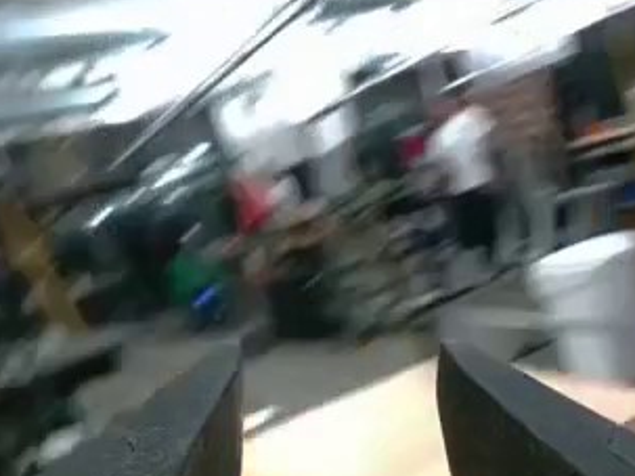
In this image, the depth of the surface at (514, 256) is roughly 3690 mm.
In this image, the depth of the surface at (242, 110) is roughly 5530 mm.
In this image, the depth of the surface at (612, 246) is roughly 2889 mm.
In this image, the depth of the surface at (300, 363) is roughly 4796 mm.
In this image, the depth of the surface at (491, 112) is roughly 4745 mm.
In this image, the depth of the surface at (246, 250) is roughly 5503 mm.
